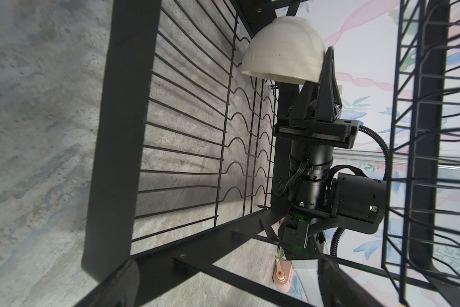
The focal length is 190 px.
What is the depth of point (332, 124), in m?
0.22
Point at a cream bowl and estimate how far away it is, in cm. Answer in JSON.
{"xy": [282, 50], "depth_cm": 22.0}
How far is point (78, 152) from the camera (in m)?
0.13
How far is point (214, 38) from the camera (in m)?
0.24
